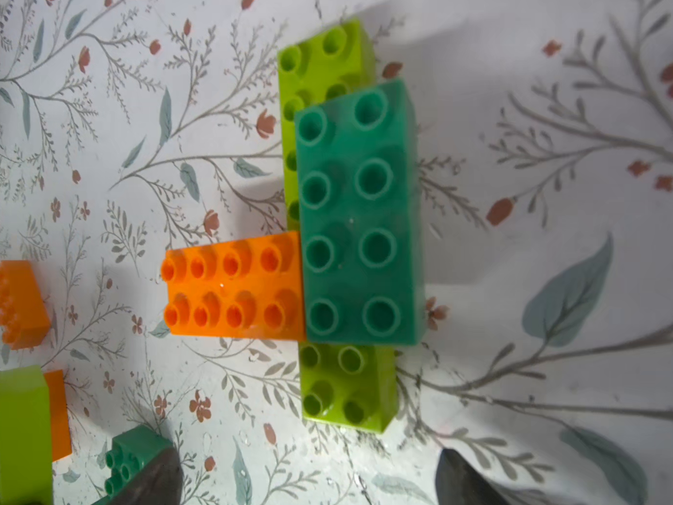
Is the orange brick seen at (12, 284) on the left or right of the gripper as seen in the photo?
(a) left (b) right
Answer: a
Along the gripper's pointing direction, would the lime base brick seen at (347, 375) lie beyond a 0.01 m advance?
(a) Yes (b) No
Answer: a
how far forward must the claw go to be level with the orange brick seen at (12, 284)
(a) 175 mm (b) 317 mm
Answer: a
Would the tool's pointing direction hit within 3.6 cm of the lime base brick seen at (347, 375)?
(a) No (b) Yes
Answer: b
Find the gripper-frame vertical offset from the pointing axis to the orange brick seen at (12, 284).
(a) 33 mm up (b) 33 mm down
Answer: b
